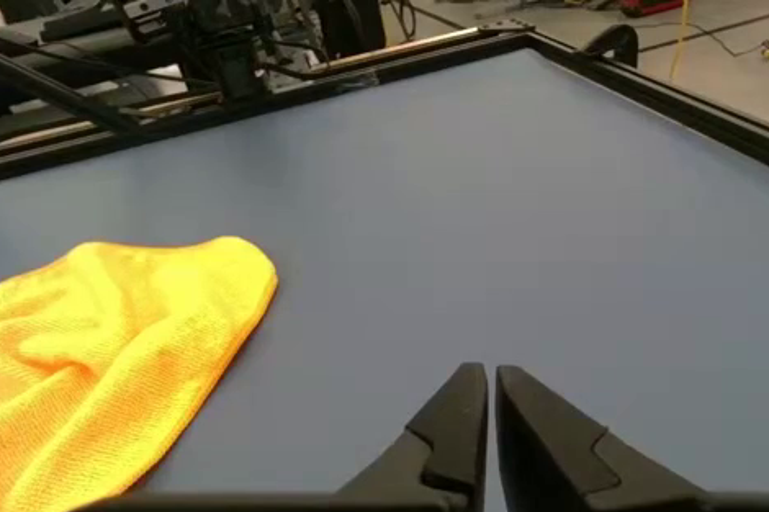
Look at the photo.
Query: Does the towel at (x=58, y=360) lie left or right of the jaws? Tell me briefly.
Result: From what I can see, left.
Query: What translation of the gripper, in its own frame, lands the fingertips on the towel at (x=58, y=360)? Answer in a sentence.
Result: You'd move 23.7 cm to the left, 9.1 cm down and 18.6 cm forward.
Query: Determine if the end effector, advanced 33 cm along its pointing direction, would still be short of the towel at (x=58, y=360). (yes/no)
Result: no
